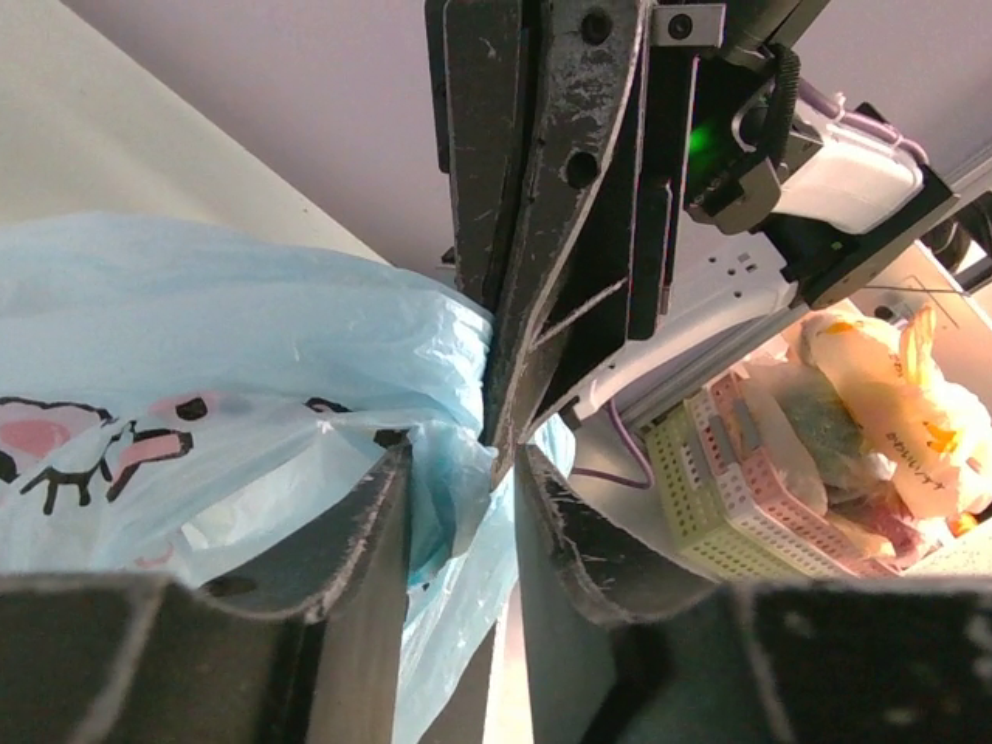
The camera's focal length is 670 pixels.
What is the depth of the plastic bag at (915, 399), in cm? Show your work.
Actual span ≈ 24.7 cm
Edges: (856, 315), (987, 503)
Apparent span = √((987 − 856)² + (503 − 315)²) = 229 px
Depth = focal length × actual span ÷ apparent span = 670 × 24.7 ÷ 229 = 72.3 cm
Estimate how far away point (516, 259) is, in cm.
16.6
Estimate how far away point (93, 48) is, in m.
0.645
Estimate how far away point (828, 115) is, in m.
0.373
